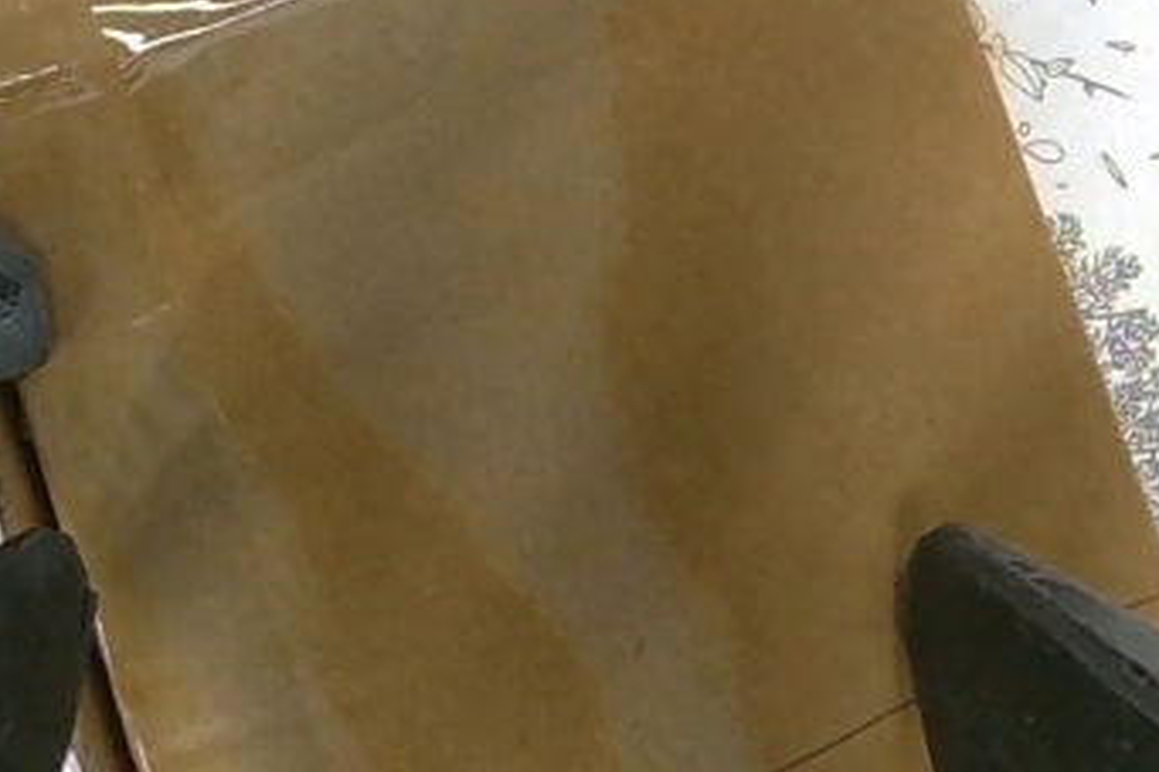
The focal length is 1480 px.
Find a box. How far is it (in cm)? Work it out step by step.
Pixel: (450, 90)
Edge pixels: (110, 678), (1079, 331)
Size in the image = √((1079 − 110)² + (678 − 331)²) = 1029 px
True size ≈ 10.6 cm
Distance = focal length × true size / size in the image = 1480 × 10.6 / 1029 = 15.2 cm
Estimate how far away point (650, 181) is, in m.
0.152
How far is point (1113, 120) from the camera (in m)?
0.311
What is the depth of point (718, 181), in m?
0.152
